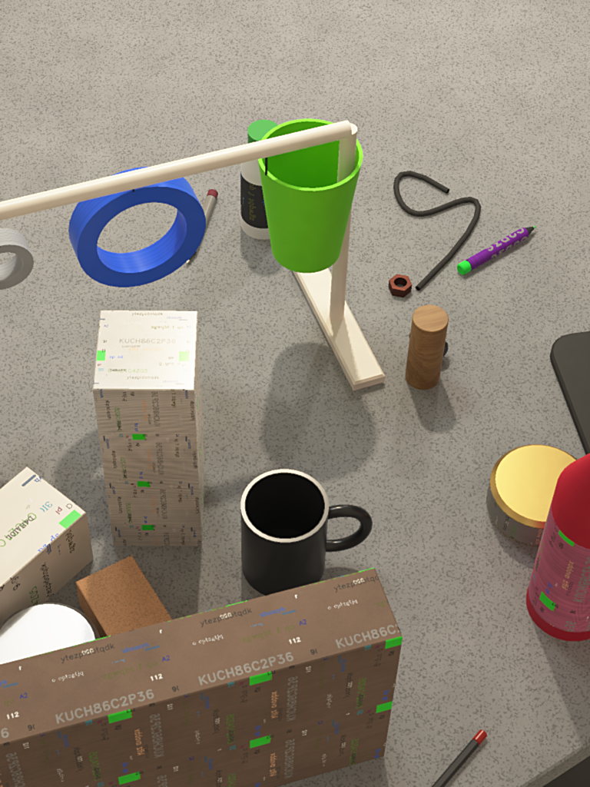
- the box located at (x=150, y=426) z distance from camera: 1.10 metres
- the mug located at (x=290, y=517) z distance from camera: 1.22 metres
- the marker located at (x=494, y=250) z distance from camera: 1.43 metres
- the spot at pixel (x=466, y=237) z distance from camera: 1.45 metres
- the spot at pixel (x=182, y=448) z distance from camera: 1.12 metres
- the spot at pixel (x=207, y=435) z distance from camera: 1.30 metres
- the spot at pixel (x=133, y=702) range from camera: 0.94 metres
